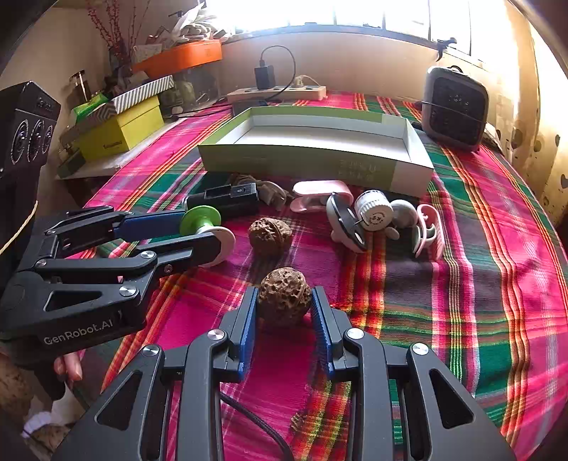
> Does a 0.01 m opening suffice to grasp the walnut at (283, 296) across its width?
no
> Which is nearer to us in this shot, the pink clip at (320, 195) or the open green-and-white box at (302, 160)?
pink clip
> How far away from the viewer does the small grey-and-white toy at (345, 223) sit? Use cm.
12.6
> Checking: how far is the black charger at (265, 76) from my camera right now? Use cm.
44.2
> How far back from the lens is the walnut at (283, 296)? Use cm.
10.5
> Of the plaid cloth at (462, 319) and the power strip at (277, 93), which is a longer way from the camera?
power strip
